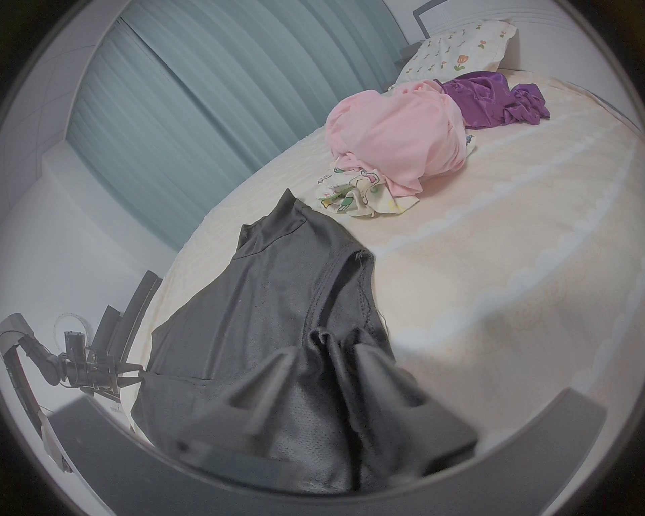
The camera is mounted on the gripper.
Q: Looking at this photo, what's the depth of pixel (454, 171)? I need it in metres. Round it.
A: About 0.15 metres.
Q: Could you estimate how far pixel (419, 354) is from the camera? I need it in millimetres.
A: About 89 millimetres.
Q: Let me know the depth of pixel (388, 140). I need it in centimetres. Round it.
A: About 13 centimetres.
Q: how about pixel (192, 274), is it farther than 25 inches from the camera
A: Nope.
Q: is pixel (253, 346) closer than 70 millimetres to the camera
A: Nope.
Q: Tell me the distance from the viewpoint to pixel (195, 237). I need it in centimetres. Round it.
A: About 87 centimetres.
